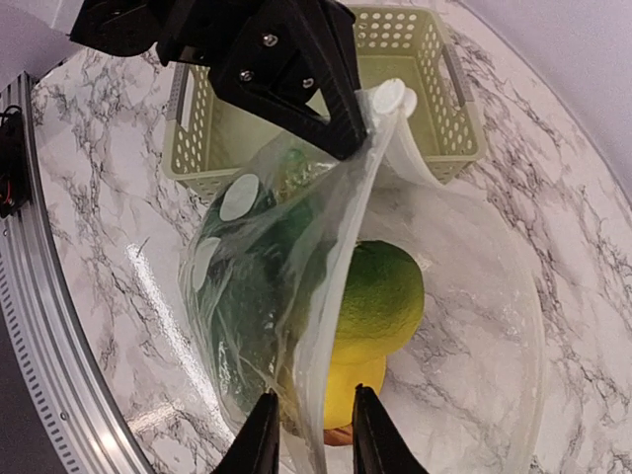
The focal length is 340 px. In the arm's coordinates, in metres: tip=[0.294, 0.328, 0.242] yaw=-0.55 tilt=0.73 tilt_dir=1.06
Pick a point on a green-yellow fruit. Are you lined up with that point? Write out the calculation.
Green-yellow fruit: pixel (385, 287)
Going straight down, the gripper lands at: (317, 352)
Error right in the image ≈ 0.035 m
Error up in the image ≈ 0.043 m
Image right, in the arm's axes = (cos(yaw), sin(yaw)) = (cos(-0.55), sin(-0.55)) = (0.853, -0.523)
Image up, in the arm's axes = (-sin(yaw), cos(yaw)) = (0.523, 0.853)
Move = error right × image right + error up × image up = 0.035 × (0.853, -0.523) + 0.043 × (0.523, 0.853) = (0.052, 0.018) m
Goal = tip + move = (0.294, 0.328) + (0.052, 0.018) = (0.346, 0.346) m
Length of the move = √(0.052² + 0.018²) = 0.055 m
Lined up (within 0.02 m)? 0.055 ≥ 0.02, so no
